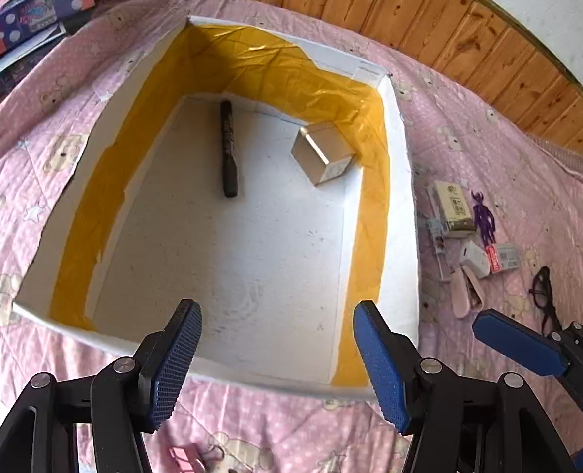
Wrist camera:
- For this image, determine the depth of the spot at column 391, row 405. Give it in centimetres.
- 7.3 centimetres
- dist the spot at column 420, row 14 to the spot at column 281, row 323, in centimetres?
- 63.3 centimetres
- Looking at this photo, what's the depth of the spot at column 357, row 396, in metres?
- 0.137 metres
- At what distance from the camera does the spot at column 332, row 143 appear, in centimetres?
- 30.6 centimetres
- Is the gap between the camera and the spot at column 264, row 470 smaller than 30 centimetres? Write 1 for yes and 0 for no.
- 1
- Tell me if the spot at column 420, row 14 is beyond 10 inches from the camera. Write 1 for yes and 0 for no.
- 1
